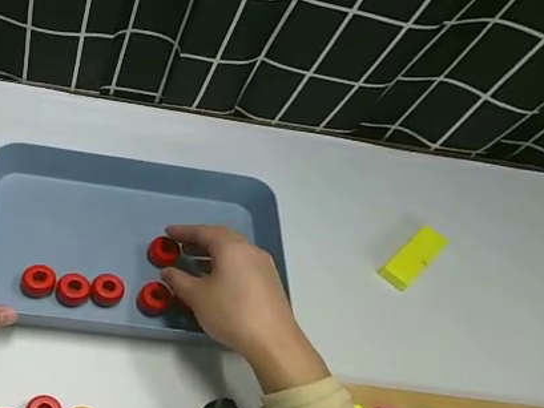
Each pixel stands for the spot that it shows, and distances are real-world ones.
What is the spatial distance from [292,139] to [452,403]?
0.319m

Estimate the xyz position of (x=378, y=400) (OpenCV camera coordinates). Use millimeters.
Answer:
(84, 180, 559)

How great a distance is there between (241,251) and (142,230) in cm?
14.0

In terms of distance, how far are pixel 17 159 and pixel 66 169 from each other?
4.7cm

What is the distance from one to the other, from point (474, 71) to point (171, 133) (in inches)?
12.58

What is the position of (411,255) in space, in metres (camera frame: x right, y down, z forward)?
(0.131, 0.056, 0.676)

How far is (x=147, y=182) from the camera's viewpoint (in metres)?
0.608

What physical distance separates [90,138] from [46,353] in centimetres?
24.4

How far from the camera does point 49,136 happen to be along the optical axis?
0.589 metres

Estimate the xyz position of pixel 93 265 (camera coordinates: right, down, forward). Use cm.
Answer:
(-15.3, 5.9, 53.4)

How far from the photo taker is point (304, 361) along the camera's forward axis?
430 mm

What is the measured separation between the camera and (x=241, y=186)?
2.047ft

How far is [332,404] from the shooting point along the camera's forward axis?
1.352ft

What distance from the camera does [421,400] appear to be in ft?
1.885

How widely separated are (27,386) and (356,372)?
0.287 metres

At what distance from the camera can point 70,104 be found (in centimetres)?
64.3

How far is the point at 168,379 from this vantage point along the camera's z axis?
1.647 feet

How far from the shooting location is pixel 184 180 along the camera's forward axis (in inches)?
24.43
